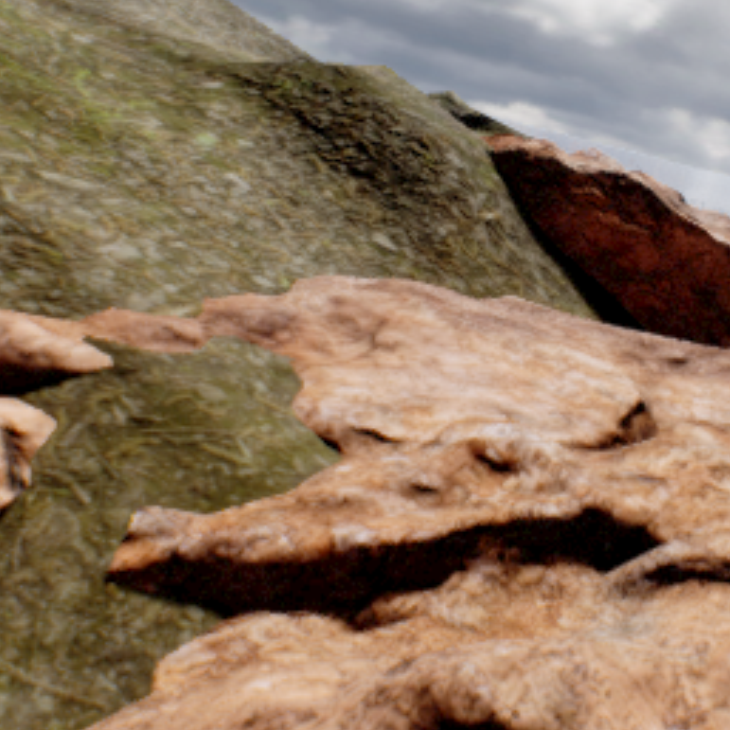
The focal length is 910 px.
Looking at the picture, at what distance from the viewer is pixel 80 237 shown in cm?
3383

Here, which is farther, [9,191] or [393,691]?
[9,191]

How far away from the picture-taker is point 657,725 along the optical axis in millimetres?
16970

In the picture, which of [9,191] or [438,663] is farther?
[9,191]

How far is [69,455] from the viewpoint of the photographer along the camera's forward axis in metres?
25.9

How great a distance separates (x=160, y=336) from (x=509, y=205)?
100 feet

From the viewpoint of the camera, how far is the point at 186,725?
19.0 meters

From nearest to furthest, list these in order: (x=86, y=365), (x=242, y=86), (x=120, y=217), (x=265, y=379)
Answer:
(x=86, y=365) < (x=265, y=379) < (x=120, y=217) < (x=242, y=86)

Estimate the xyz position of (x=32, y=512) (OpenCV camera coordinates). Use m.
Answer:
(-7.20, 3.00, 24.40)

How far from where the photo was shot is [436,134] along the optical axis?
5446 cm

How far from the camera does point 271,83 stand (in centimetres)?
5428

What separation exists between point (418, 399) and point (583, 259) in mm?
28849

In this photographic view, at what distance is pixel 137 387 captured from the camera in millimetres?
28205

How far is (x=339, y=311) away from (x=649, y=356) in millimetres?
15586

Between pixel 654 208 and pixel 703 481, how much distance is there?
3368cm

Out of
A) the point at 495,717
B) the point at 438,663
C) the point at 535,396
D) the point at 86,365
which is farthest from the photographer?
the point at 535,396

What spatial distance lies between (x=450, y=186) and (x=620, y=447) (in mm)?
24155

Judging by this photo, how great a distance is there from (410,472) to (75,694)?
9.16m

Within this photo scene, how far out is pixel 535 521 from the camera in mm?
24795

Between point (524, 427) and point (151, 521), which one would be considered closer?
point (151, 521)

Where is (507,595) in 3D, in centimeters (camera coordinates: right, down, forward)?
(362, 543, 2361)

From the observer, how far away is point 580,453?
30.3 m

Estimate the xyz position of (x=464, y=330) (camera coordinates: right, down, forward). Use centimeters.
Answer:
(414, -145, 3789)
